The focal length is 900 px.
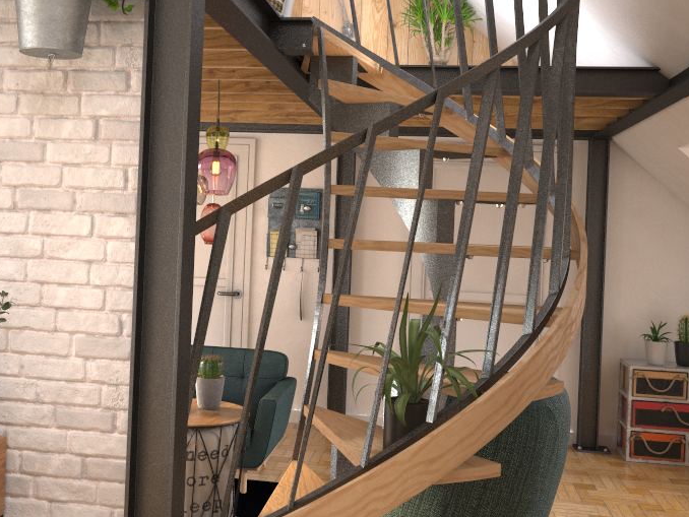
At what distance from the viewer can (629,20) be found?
174 inches

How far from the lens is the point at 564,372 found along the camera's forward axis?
7142 mm

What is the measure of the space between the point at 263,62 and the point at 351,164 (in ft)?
10.4

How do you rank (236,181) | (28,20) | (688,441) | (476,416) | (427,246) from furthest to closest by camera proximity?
(236,181), (688,441), (427,246), (476,416), (28,20)

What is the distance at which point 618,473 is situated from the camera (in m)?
6.38

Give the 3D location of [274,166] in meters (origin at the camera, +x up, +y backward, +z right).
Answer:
(0.76, -7.33, -0.57)

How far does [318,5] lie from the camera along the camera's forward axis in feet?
23.6

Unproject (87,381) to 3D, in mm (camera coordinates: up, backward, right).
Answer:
(-363, -2623, -756)

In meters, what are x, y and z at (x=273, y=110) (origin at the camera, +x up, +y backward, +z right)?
(1.00, -6.01, -0.48)

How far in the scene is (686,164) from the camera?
234 inches

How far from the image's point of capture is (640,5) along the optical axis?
414cm

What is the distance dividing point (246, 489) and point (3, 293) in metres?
3.18

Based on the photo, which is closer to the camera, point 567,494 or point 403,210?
point 403,210

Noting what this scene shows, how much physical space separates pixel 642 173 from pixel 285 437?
338 cm

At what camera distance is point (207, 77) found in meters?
4.75

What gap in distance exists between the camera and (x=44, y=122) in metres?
2.61

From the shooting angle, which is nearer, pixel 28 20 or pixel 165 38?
pixel 28 20

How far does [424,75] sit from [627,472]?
10.7 ft

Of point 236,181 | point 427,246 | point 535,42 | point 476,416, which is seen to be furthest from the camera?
point 236,181

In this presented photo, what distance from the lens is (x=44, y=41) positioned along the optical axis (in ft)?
7.66

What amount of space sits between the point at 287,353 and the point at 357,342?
22.9 inches

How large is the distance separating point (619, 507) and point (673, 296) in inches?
80.9

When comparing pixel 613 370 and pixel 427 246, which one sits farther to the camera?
pixel 613 370
